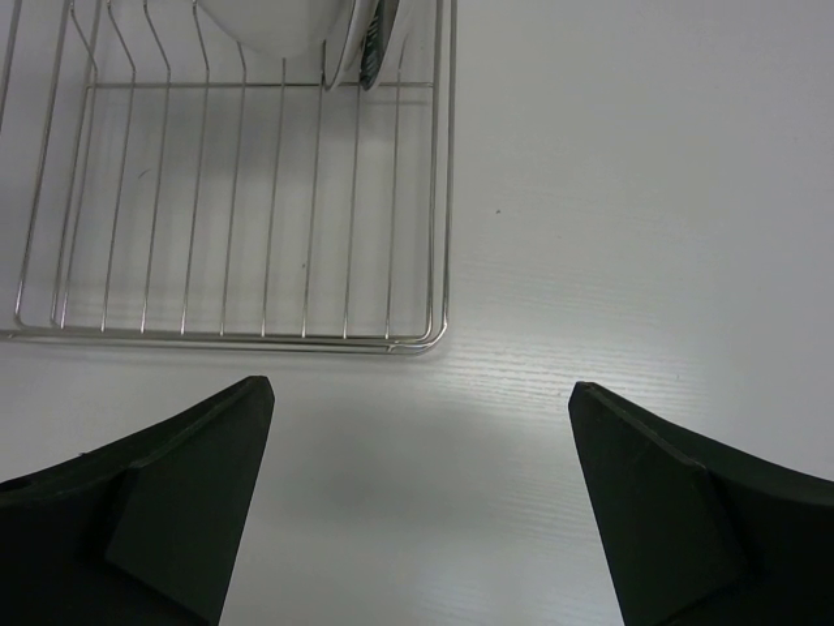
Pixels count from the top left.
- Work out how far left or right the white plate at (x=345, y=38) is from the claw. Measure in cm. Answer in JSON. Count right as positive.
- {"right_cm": -4}
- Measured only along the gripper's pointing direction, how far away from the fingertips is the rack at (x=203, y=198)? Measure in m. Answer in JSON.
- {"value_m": 0.26}
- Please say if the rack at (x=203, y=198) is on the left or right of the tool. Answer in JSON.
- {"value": "left"}
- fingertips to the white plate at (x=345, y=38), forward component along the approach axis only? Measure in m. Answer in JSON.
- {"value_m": 0.25}
